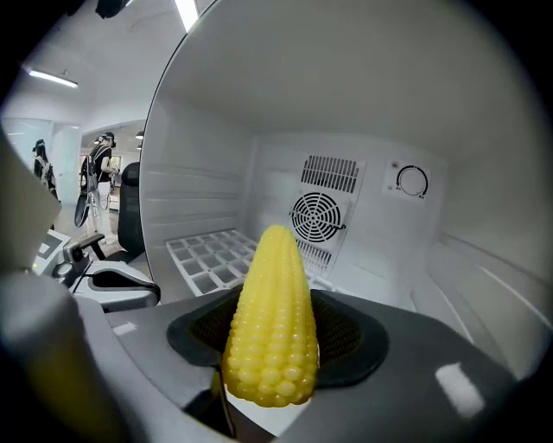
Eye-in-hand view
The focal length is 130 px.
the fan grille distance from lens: 22.5 centimeters
